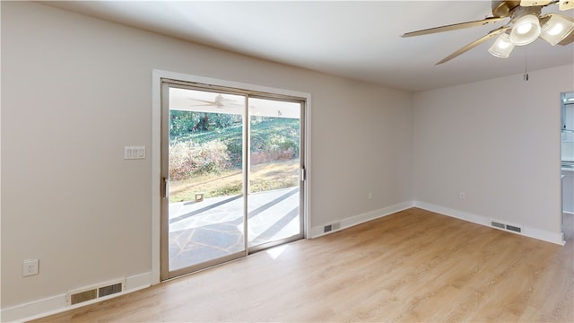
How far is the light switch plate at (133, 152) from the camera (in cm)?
226.0
